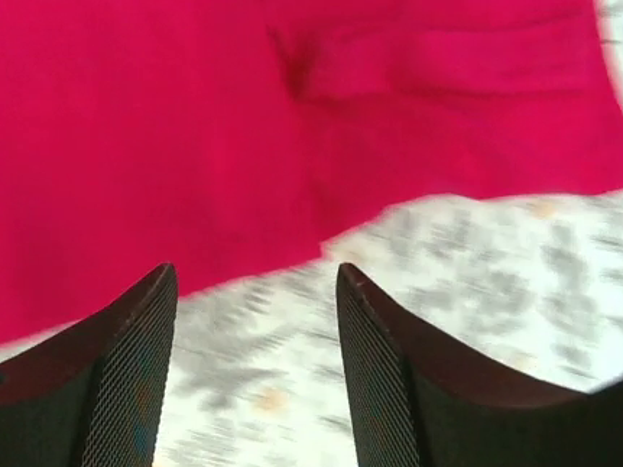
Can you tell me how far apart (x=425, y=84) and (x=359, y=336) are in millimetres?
236

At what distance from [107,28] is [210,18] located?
0.179 ft

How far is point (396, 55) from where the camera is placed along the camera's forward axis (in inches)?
12.09

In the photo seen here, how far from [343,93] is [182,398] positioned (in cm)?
19.2

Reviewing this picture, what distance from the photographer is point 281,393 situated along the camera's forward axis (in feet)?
1.105

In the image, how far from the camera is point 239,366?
0.328m

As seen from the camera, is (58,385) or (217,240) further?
(217,240)

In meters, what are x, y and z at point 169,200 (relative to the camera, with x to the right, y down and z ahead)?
(-0.077, -0.018, 0.303)

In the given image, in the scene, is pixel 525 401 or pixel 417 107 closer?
pixel 525 401

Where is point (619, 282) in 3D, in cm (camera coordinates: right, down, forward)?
(20.3, 3.2, 39.4)

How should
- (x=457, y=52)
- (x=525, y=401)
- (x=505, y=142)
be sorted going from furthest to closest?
(x=505, y=142) → (x=457, y=52) → (x=525, y=401)

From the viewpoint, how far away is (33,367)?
0.258 ft

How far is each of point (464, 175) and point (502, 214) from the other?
4.0cm

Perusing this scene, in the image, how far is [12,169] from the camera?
27.8 cm

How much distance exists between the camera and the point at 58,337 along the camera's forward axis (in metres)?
0.094

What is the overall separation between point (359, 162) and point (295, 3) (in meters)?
0.096

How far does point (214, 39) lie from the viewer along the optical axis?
30.0 centimetres

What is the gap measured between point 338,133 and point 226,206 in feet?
0.249

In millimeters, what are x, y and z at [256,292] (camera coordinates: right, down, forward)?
(-32, 34, 327)

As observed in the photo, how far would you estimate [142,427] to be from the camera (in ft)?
0.348

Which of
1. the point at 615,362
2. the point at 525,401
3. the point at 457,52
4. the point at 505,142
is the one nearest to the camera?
the point at 525,401

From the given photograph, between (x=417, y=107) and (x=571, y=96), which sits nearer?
(x=417, y=107)

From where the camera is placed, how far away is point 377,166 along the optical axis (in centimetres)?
33.0
